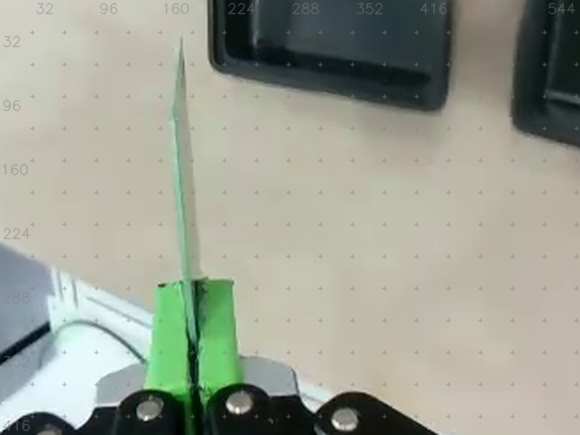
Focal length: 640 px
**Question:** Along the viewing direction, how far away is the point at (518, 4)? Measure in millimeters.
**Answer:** 294

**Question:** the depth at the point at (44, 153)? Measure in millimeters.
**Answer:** 516

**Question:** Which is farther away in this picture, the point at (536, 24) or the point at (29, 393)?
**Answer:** point at (29, 393)

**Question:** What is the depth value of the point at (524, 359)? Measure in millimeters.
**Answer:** 371

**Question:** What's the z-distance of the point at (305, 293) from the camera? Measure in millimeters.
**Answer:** 435

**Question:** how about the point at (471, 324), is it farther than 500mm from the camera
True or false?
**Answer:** false

